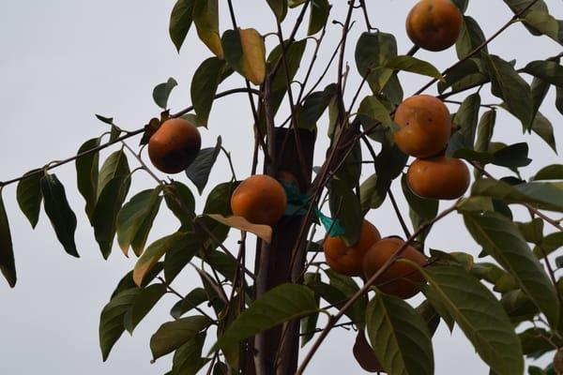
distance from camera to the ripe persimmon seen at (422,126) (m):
1.51
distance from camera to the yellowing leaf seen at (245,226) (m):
1.39
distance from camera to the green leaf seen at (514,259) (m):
1.32
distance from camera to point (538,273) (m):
1.31
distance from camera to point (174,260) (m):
1.58
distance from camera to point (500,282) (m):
1.79
